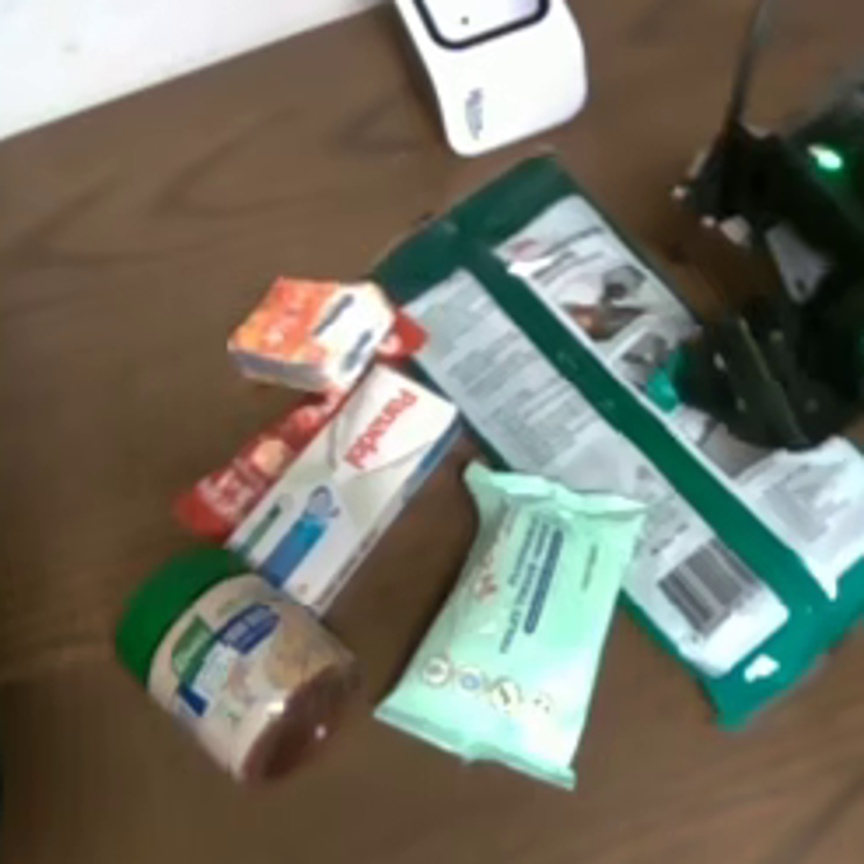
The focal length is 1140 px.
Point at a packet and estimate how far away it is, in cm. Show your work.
Pixel: (494, 690)
Edge pixels: (471, 761), (548, 481)
Size in pixels = √((548 - 471)² + (761 - 481)²) = 290 px
True size ≈ 12.4 cm
Distance = focal length · true size / size in pixels = 1140 · 12.4 / 290 = 48.7 cm
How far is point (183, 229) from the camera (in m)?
0.658
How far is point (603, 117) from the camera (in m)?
0.679
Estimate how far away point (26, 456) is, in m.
0.585
